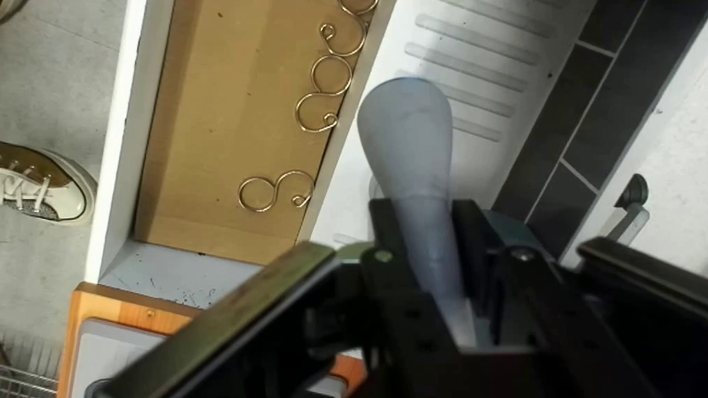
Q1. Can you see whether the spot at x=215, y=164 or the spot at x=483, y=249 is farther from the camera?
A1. The spot at x=215, y=164 lies farther out.

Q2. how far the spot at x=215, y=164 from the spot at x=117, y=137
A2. It comes to 11.1 cm.

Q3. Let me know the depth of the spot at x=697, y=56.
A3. Around 23.7 cm.

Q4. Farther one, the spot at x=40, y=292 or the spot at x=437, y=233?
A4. I think the spot at x=40, y=292.

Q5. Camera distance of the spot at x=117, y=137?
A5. Looks like 36.7 cm.

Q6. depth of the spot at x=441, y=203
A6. The camera is 16.7 cm from the spot at x=441, y=203.

